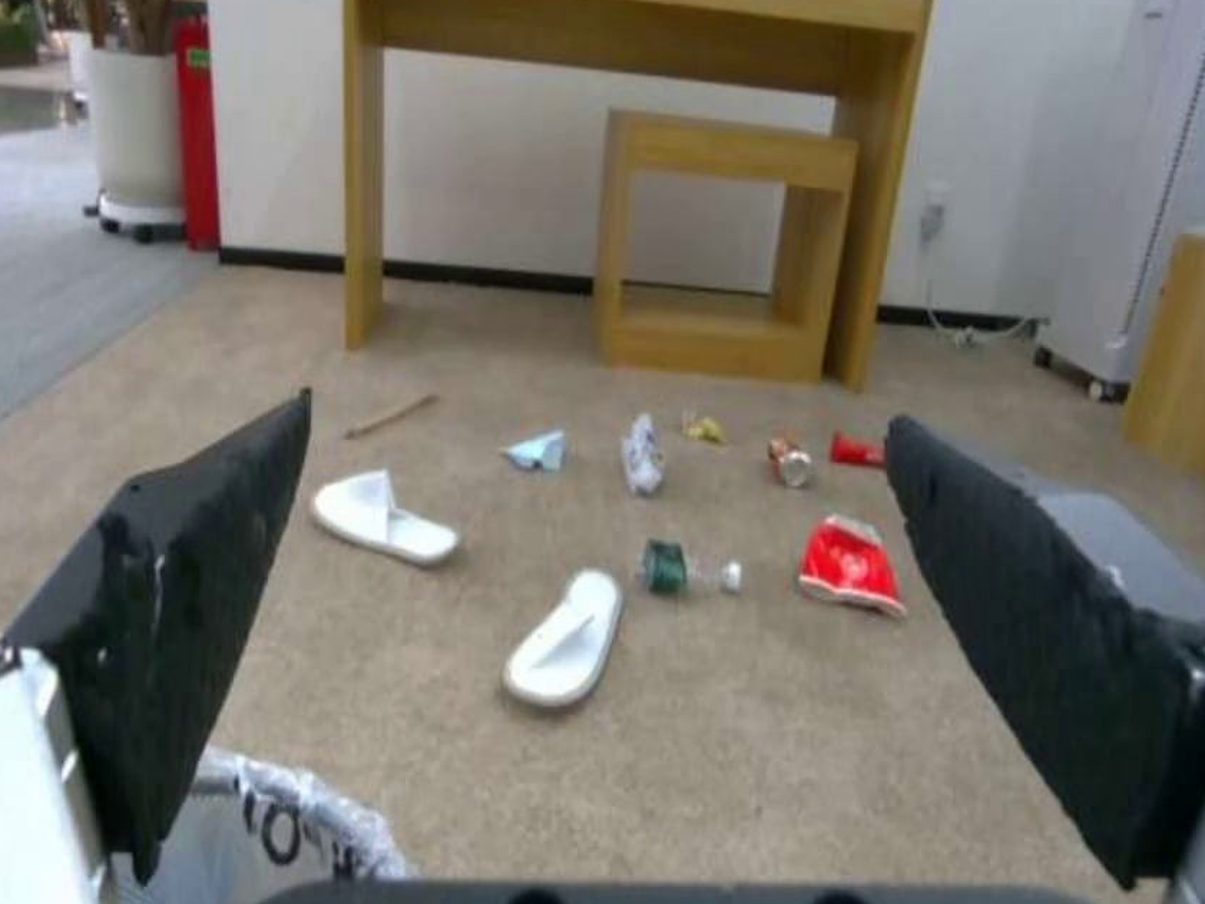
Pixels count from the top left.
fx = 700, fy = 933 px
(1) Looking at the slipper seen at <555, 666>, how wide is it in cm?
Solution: 9.2
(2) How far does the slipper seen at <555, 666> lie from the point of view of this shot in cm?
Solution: 82.7
